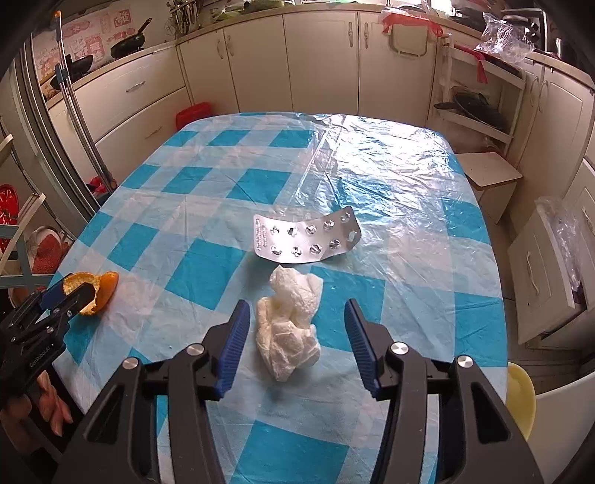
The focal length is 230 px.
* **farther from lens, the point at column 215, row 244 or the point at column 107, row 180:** The point at column 107, row 180.
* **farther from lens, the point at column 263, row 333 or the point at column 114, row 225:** The point at column 114, row 225.
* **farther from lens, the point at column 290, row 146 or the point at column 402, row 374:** The point at column 290, row 146.
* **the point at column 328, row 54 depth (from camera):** 0.807 meters.
